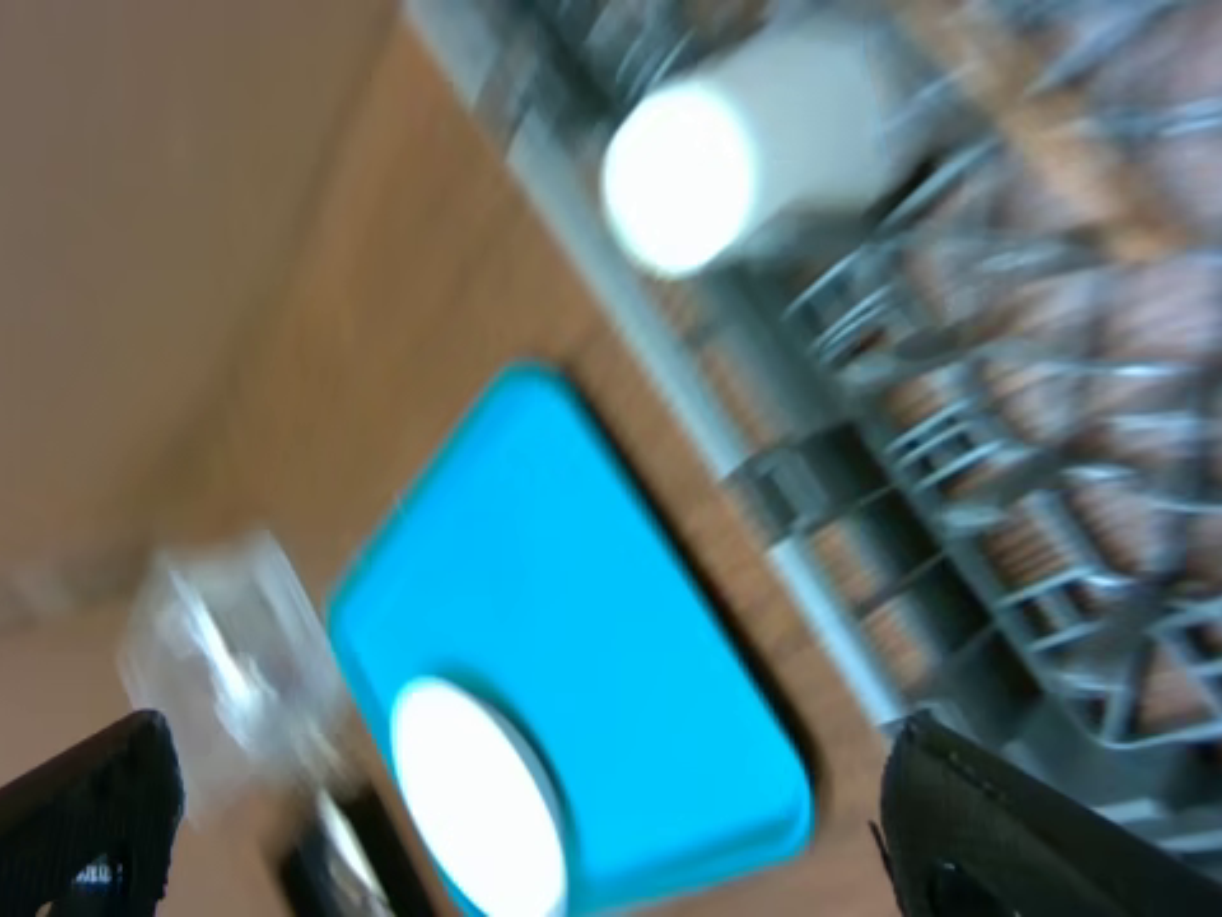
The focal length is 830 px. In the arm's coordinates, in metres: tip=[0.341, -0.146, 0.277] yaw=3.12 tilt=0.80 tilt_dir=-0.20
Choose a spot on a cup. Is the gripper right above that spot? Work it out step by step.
Cup: at (688, 164)
Going straight down, the gripper lands at: (1110, 394)
Error right in the picture ≈ -0.111 m
Error up in the picture ≈ 0.074 m
Picture right, in the arm's axes = (cos(yaw), sin(yaw)) = (cos(3.12), sin(3.12)) = (-1.000, 0.022)
Picture up, in the arm's axes = (-sin(yaw), cos(yaw)) = (-0.022, -1.000)
Move = error right · picture right + error up · picture up = -0.111 · (-1.000, 0.022) + 0.074 · (-0.022, -1.000) = (0.109, -0.076) m
New position = tip + move = (0.341, -0.146) + (0.109, -0.076) = (0.450, -0.222) m
Length of the move = √(0.109² + (-0.076)²) = 0.133 m
Lined up (within 0.02 m)? 0.133 ≥ 0.02, so no
